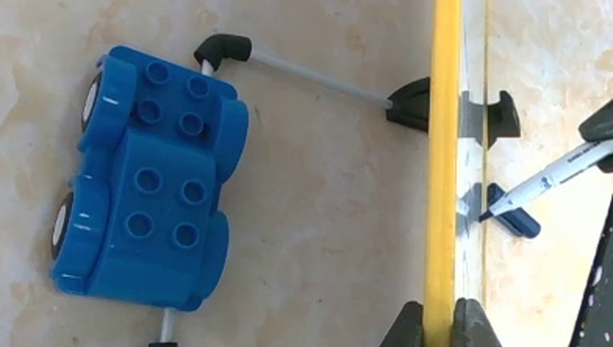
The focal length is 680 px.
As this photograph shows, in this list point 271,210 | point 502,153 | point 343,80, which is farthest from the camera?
point 502,153

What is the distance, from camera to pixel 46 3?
0.286 meters

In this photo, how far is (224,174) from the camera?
279mm

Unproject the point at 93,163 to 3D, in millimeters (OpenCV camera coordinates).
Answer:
(-75, -3, 265)

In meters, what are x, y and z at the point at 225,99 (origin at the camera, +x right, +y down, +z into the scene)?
(-0.030, -0.029, 0.282)

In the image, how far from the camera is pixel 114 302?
272mm

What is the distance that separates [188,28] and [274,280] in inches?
4.52

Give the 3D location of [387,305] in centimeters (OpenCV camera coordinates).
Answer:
(4.0, 6.5, 32.8)

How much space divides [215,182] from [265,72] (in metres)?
0.079

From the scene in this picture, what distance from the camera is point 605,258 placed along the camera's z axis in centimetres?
41.3

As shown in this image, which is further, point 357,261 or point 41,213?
point 357,261

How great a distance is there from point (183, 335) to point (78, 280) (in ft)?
0.162

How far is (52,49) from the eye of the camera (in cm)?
28.3

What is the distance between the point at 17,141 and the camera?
27.0 centimetres

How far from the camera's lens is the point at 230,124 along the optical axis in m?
0.280

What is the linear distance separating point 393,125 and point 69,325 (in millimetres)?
178

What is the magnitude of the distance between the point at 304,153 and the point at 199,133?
0.061 metres

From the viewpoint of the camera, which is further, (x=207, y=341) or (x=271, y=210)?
(x=271, y=210)

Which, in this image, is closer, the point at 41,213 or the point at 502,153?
the point at 41,213

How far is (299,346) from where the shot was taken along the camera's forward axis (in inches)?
11.92

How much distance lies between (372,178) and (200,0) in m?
0.113

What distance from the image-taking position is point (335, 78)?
1.125 feet

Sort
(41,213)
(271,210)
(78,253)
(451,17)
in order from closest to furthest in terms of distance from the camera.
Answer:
1. (451,17)
2. (78,253)
3. (41,213)
4. (271,210)
